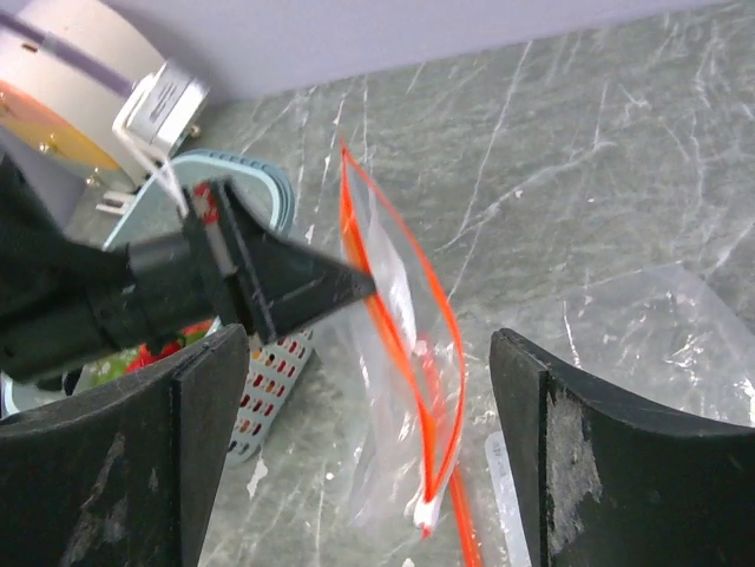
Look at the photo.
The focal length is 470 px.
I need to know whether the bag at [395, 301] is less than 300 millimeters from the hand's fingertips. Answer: Yes
